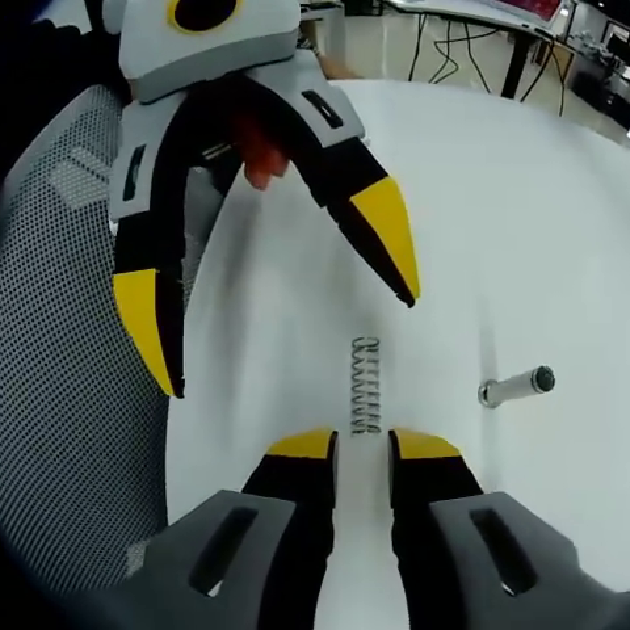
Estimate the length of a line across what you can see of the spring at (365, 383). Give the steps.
Real size ≈ 5.4 cm
Edge pixels: (365, 337), (365, 432)
Apparent size = 432 - 337 = 95 px
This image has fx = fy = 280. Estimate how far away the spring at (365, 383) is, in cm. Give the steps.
Depth = focal length × real size / apparent size = 280 × 5.4 / 95 = 15.9 cm
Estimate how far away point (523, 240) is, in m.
0.187
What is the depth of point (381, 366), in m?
0.156
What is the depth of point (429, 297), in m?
0.172
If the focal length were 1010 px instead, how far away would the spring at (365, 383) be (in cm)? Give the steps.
Depth = focal length × real size / apparent size = 1010 × 5.4 / 95 = 57.4 cm
